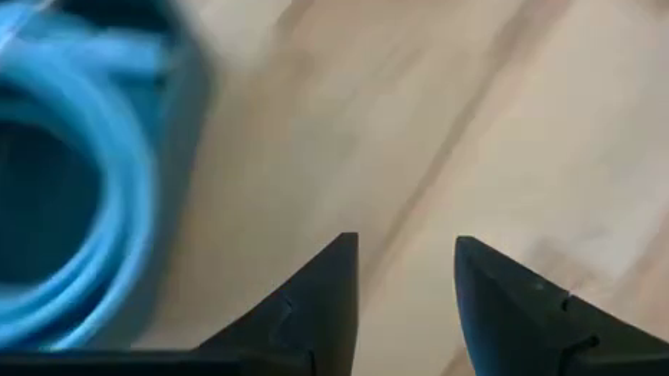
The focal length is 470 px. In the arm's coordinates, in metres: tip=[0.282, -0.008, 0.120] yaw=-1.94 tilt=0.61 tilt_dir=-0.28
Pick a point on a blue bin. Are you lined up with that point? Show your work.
Blue bin: pixel (2, 182)
Going straight down, the gripper lands at: (402, 278)
Error right in the image ≈ -0.193 m
Error up in the image ≈ 0.045 m
Image right, in the arm's axes = (cos(yaw), sin(yaw)) = (cos(-1.94), sin(-1.94)) = (-0.361, -0.933)
Image up, in the arm's axes = (-sin(yaw), cos(yaw)) = (0.933, -0.361)
Move = error right × image right + error up × image up = -0.193 × (-0.361, -0.933) + 0.045 × (0.933, -0.361) = (0.112, 0.164) m
Target = tip + move = (0.282, -0.008) + (0.112, 0.164) = (0.394, 0.156) m
Length of the move = √(0.112² + 0.164²) = 0.199 m
Lined up (within 0.02 m)? 0.199 ≥ 0.02, so no
